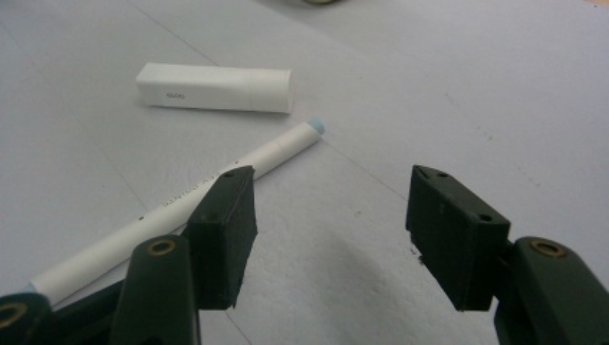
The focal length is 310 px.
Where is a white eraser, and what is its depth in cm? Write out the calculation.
Pixel: (174, 85)
Opposite edges: (136, 83), (291, 91)
Size in the image = sqrt((291 - 136)^2 + (91 - 83)^2) = 155 px
Physical size ≈ 8.8 cm
Distance = focal length * physical size / size in the image = 310 * 8.8 / 155 = 17.6 cm
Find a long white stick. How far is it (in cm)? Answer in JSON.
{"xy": [98, 258], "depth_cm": 12.4}
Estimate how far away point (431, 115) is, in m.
0.189
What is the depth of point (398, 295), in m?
0.125
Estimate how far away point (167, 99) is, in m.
0.181
